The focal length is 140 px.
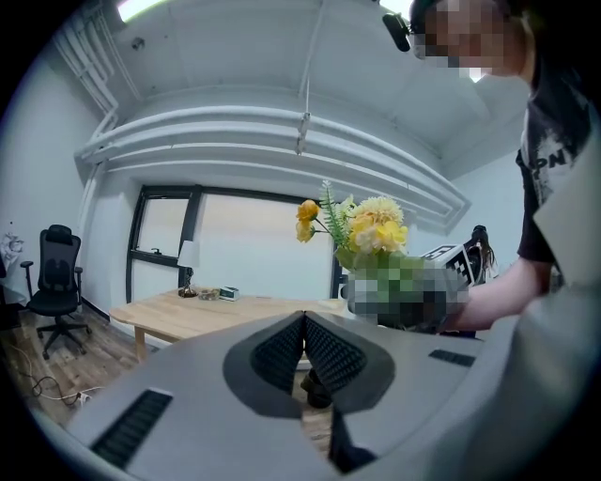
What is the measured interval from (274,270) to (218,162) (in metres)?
1.243

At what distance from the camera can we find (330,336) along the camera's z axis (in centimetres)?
7.5

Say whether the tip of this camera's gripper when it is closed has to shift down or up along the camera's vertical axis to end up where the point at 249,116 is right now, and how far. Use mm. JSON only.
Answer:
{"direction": "up", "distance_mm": 912}

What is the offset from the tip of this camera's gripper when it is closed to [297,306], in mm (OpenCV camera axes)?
(-38, 406, 825)

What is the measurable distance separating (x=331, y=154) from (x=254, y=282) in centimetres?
143.6

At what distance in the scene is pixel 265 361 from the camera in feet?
0.204

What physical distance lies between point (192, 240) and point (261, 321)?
171.7 centimetres

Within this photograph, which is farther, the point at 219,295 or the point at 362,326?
the point at 219,295

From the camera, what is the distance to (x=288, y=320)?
0.092 m

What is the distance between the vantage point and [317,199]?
1.595 meters

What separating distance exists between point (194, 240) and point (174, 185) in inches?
30.04

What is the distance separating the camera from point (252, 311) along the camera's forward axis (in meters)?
0.753

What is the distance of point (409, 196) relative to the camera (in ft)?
5.076

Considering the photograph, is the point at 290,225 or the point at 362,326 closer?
the point at 362,326

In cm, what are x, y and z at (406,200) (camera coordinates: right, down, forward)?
(135.1, -52.3, 155.5)

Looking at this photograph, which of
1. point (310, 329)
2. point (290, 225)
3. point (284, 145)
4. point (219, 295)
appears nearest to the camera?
point (310, 329)

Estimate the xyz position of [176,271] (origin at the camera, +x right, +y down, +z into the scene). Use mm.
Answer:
(-1371, 330, 1235)

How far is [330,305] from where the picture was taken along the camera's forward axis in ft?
3.266

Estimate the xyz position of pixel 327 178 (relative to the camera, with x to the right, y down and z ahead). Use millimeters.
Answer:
(262, -642, 1362)

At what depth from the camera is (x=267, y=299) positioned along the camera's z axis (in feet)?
3.493

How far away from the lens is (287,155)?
1.204 m

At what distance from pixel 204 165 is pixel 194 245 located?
34.99 inches

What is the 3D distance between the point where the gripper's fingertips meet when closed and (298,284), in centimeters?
144.3

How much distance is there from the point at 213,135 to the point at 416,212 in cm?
242.2

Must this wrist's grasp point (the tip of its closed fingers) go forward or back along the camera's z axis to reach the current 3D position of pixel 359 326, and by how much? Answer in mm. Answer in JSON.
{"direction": "back", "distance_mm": 28}

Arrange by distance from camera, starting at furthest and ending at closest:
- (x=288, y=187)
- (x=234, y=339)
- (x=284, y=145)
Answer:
(x=288, y=187) → (x=284, y=145) → (x=234, y=339)
